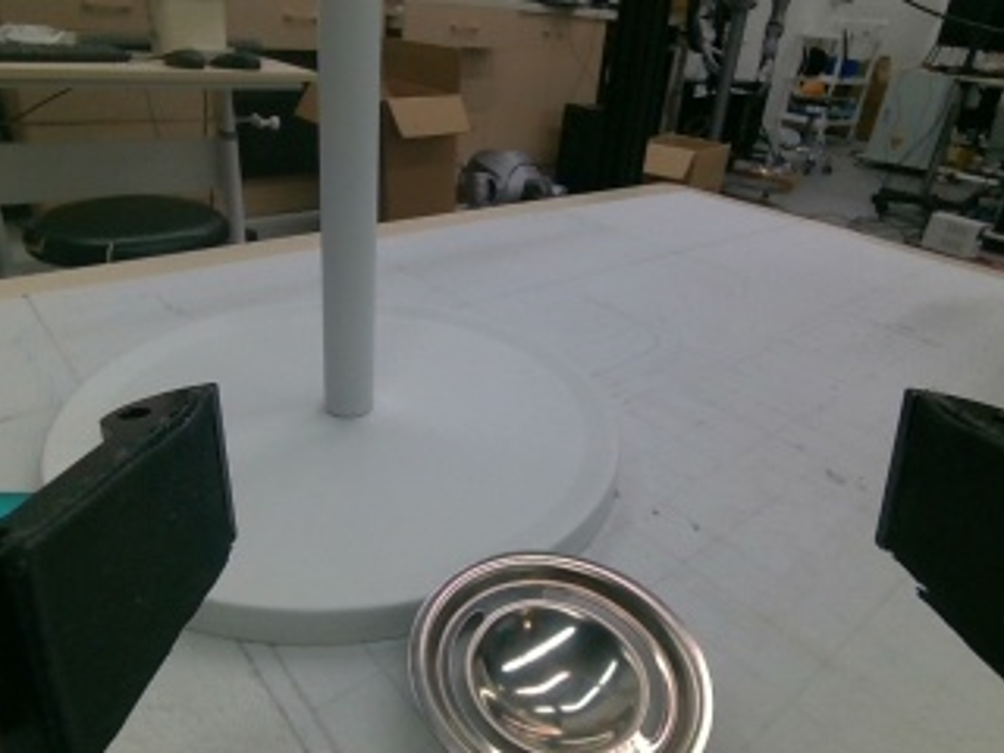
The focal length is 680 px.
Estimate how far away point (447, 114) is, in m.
2.226
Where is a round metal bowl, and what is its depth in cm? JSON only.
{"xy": [556, 666], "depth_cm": 17.0}
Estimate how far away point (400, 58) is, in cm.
253.5
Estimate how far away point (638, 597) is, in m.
0.189
